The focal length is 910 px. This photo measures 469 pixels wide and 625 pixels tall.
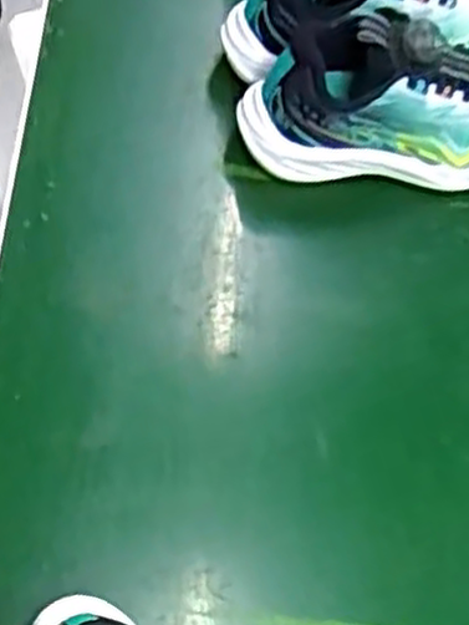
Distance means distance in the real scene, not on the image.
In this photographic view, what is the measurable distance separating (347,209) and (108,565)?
1.059 ft

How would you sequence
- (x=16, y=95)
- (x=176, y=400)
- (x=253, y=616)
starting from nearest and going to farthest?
(x=253, y=616)
(x=176, y=400)
(x=16, y=95)

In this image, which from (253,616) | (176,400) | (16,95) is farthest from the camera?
(16,95)

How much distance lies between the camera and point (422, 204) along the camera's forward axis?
28.33 inches

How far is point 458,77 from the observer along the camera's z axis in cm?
67.8

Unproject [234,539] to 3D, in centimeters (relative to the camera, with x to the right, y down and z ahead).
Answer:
(0.1, 14.5, 57.2)

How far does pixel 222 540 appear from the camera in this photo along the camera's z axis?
569mm

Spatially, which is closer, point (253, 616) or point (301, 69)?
point (253, 616)

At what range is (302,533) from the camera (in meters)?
0.586

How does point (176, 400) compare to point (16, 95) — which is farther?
point (16, 95)

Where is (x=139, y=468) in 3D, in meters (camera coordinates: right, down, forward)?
(-0.061, 0.102, 0.584)

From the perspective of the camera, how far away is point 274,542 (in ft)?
1.894

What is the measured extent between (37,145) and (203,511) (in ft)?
0.983

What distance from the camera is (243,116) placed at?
0.704 meters

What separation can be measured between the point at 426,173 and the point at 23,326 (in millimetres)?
315

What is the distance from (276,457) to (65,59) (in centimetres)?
35.4

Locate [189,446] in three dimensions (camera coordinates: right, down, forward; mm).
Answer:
(-29, 89, 598)

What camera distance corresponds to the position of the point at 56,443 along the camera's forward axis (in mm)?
575

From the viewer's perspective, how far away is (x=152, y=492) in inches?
22.72

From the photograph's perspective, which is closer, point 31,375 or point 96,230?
point 31,375

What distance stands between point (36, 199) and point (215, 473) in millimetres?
239

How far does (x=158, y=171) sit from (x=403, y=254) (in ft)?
0.621

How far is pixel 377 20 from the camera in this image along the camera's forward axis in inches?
25.98
